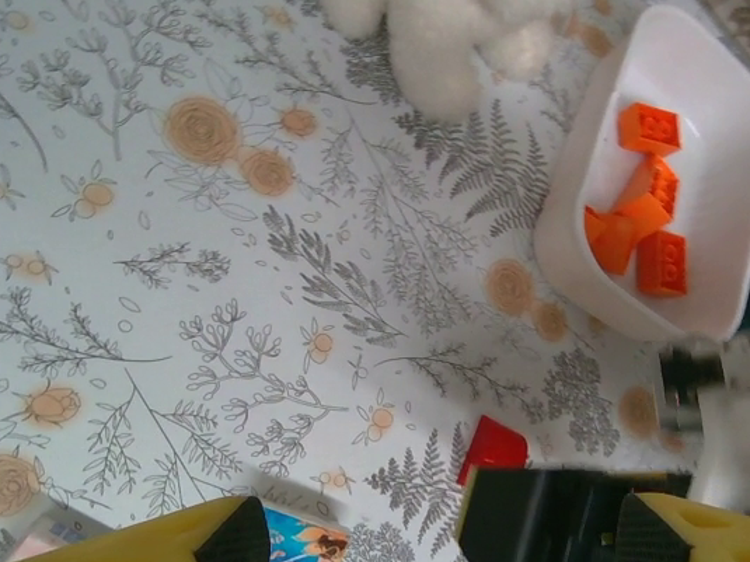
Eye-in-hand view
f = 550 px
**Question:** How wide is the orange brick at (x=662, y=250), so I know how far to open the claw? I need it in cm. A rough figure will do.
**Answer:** 4 cm

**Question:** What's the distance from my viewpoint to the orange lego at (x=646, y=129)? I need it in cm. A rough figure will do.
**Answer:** 43 cm

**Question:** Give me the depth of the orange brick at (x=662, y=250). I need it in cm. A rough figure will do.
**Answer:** 43 cm

